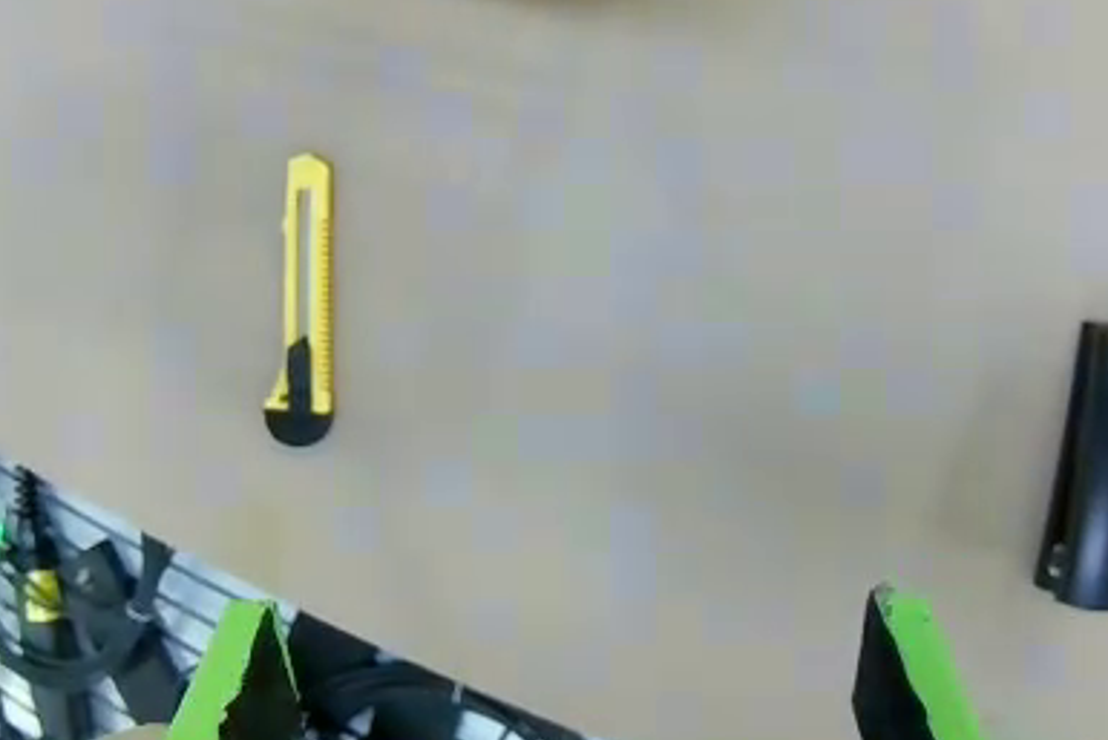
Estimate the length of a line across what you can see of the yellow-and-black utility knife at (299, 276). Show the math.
Actual size ≈ 14.4 cm
Edge pixels: (299, 154), (299, 444)
Size in the image = 444 − 154 = 290 px
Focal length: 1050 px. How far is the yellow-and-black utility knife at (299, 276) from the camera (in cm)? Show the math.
Distance from the camera = focal length × actual size / size in the image = 1050 × 14.4 / 290 = 52.1 cm
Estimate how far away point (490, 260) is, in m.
0.485
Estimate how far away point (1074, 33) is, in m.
0.406
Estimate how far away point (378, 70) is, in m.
0.495
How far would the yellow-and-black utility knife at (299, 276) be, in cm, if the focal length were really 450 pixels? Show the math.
Distance from the camera = focal length × actual size / size in the image = 450 × 14.4 / 290 = 22.3 cm
